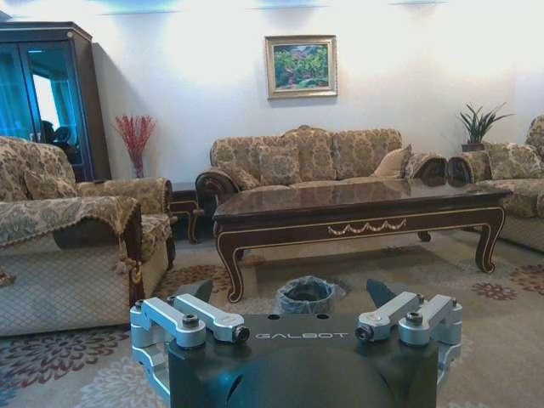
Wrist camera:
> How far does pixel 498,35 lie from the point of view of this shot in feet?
about 12.7 ft
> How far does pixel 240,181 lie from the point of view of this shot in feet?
about 9.9 ft
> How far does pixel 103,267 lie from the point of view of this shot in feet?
about 5.1 ft
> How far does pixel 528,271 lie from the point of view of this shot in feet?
about 6.5 ft
